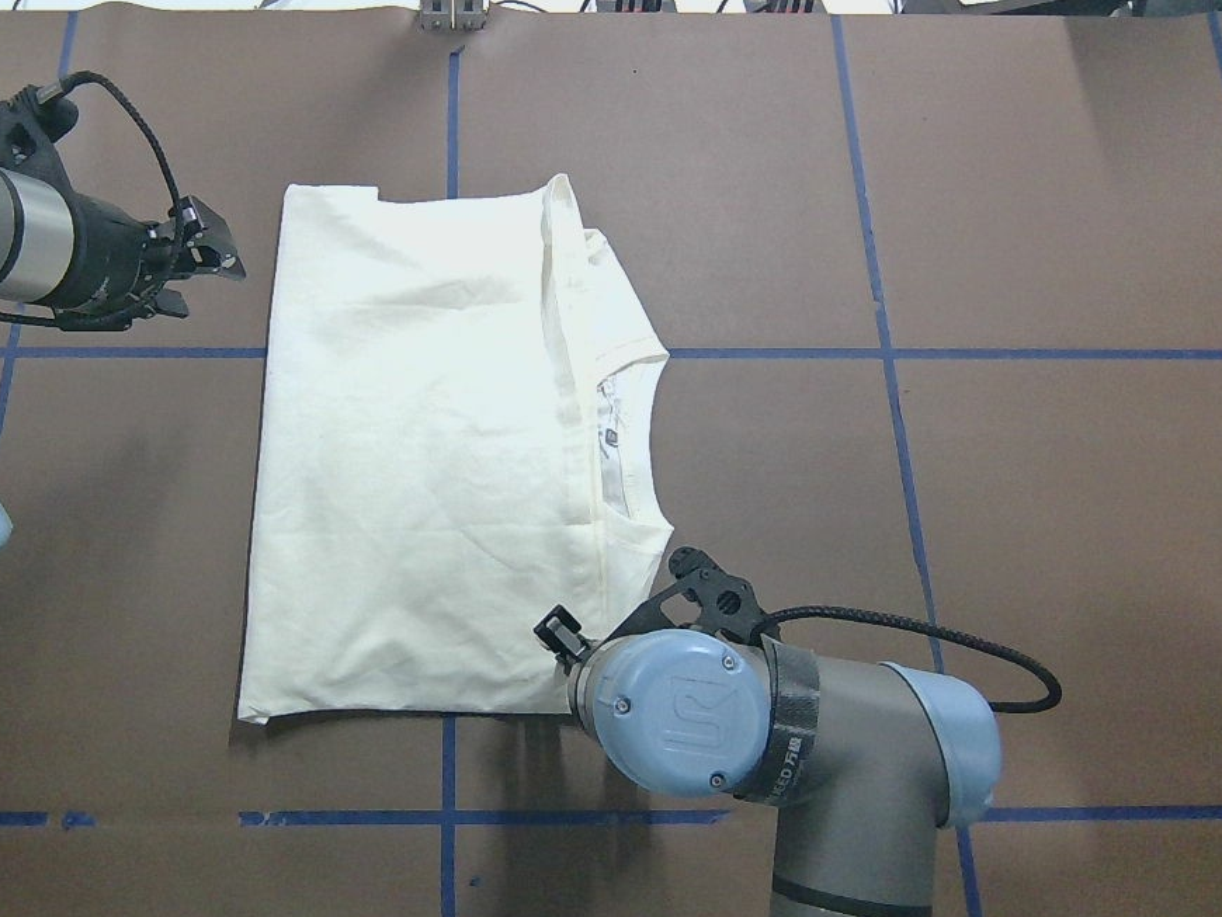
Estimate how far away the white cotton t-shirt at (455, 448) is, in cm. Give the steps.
Physical size ≈ 34.4 cm
Edge pixels: (258, 455), (652, 442)
Apparent size = √((652 - 258)² + (455 - 442)²) = 394 px
Focal length ≈ 980 px
Distance = focal length × physical size / apparent size = 980 × 34.4 / 394 = 85.6 cm
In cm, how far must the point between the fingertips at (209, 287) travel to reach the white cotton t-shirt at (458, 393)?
23.2
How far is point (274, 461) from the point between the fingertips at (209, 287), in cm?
15.8
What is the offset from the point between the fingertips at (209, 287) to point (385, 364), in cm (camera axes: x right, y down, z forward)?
12.7, 4.8, 12.1
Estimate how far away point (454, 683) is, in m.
0.78
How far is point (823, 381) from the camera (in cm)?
89.3
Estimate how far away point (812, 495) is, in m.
0.85
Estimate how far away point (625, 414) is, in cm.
87.6
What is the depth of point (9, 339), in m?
0.90
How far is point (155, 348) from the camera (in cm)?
89.6
